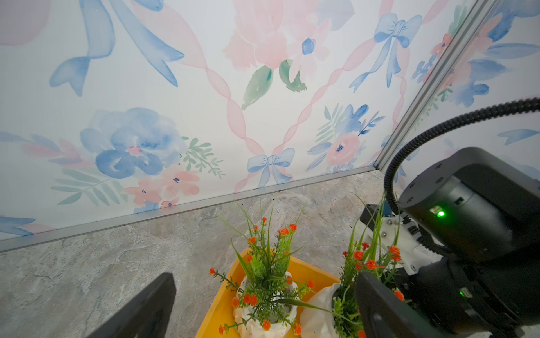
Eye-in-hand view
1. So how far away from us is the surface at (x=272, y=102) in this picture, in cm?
I'd say 40.6 centimeters.
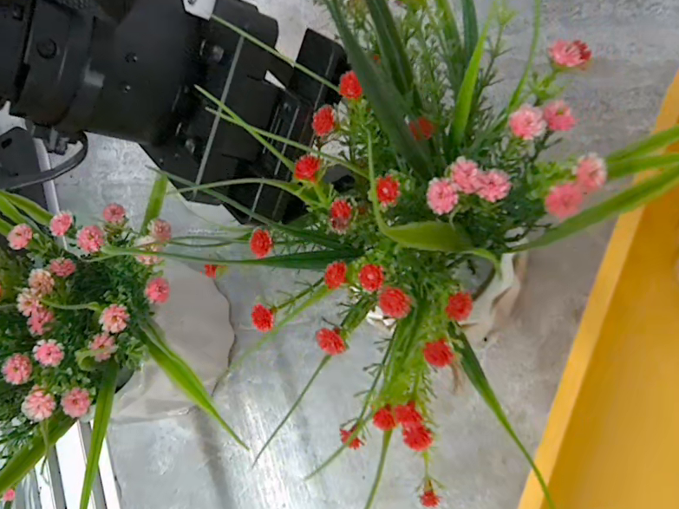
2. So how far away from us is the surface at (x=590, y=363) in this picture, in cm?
I'd say 25.5 centimeters.
